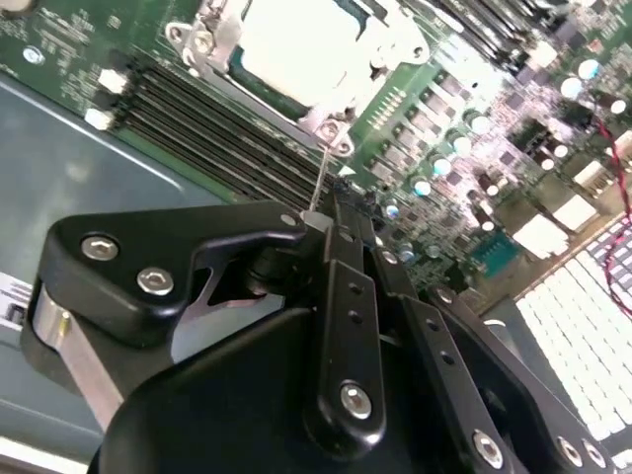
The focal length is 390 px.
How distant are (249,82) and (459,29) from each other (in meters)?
0.097

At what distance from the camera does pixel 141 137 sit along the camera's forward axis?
0.199m

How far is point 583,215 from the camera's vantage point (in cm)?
18.7

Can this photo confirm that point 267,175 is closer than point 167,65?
No

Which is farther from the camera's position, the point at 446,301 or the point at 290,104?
the point at 290,104

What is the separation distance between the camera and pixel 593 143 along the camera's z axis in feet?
0.631

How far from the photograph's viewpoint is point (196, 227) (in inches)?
3.56

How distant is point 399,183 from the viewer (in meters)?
0.211

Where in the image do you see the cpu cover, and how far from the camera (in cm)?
(222, 39), 17.0 cm

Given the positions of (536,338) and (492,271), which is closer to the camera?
(536,338)

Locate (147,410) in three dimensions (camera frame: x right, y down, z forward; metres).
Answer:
(-0.023, 0.024, 0.054)

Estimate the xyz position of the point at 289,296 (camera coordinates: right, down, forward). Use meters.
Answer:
(-0.007, 0.017, 0.111)

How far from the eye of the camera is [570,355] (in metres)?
0.167

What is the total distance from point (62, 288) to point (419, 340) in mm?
71

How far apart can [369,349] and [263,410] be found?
0.024m

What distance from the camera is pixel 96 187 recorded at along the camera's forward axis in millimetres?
201

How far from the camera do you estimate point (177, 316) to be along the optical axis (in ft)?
0.231

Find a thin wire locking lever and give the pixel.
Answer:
(321, 175)

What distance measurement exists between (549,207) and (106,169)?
0.730ft
